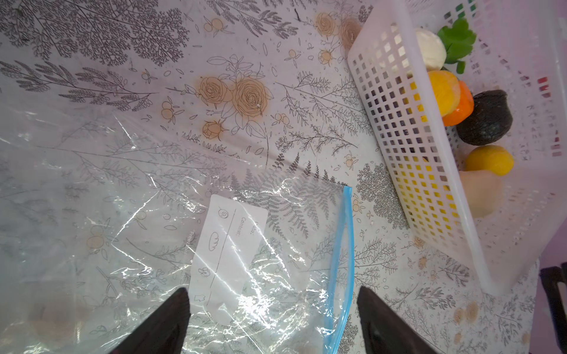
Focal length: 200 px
Q1. Can you tell me whether the dark avocado is more than 22 centimeters from the gripper's fingertips in a straight line?
A1. yes

Q2. Hey, is the orange at pixel (459, 116) more than 80 centimeters away from the gripper's fingertips if you measure in a straight line?
A2. no

Q3. Is the lemon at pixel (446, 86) to the right of the tool center point of the end effector?
A3. yes

